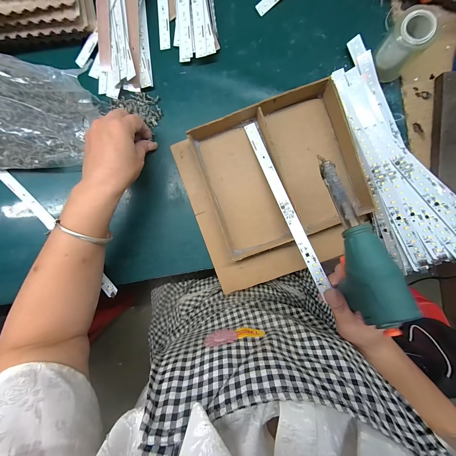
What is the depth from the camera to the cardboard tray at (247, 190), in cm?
30.6
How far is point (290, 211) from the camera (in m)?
0.293
